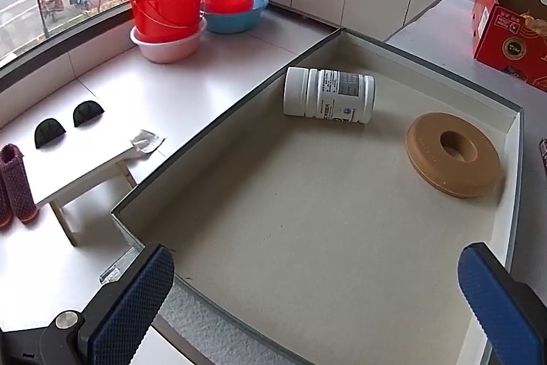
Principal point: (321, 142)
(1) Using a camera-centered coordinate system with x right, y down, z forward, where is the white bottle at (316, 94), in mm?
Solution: (1, -41, 254)
